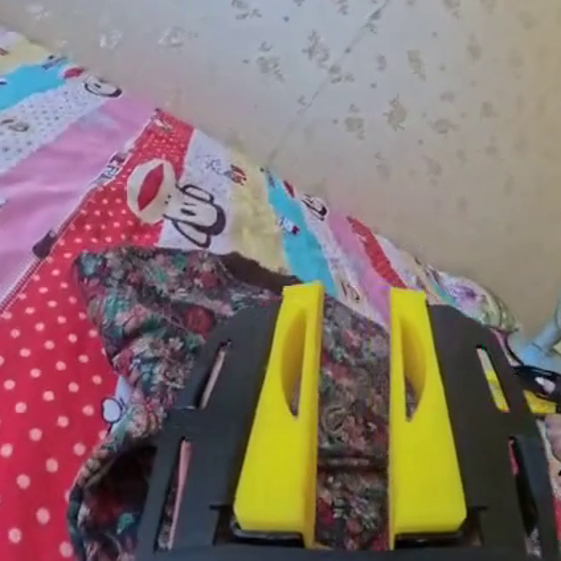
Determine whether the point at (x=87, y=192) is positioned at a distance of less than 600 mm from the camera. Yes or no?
yes
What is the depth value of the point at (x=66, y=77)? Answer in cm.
71.2
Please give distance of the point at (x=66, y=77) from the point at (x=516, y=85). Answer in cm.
126.3
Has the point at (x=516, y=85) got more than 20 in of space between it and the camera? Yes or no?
yes
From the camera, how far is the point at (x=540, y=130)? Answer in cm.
104.2
